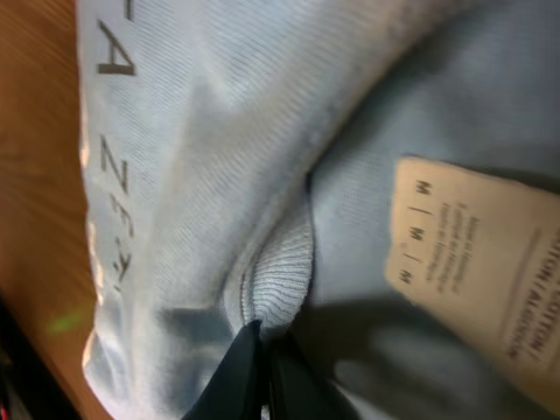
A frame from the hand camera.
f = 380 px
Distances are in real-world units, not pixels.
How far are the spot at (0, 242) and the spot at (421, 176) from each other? ~0.375 m
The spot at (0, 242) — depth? ~0.321 m
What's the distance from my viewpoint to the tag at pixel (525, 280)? ~0.058 m
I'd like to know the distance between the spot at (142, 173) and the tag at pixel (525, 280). ~0.080 m
